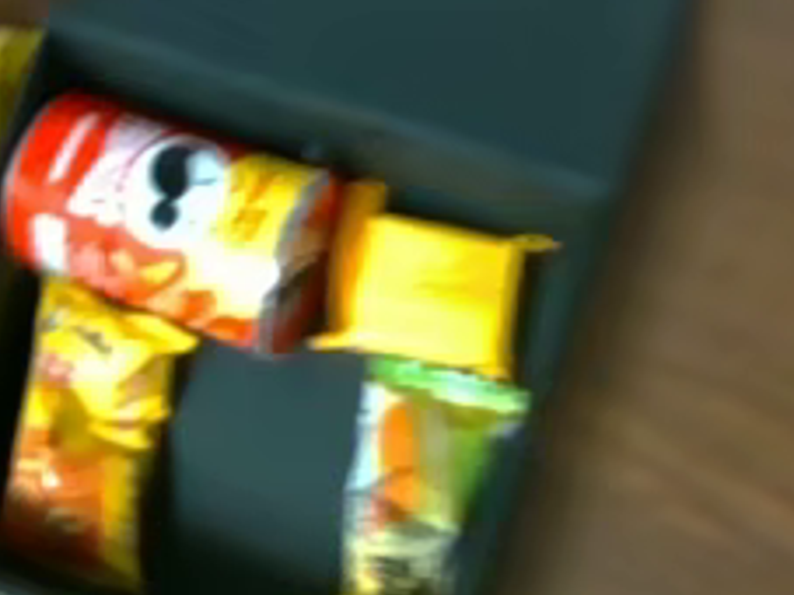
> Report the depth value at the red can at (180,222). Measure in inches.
Approximately 14.8 inches
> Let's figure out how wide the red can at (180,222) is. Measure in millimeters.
Approximately 61 millimeters
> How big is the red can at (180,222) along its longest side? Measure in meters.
Approximately 0.110 meters
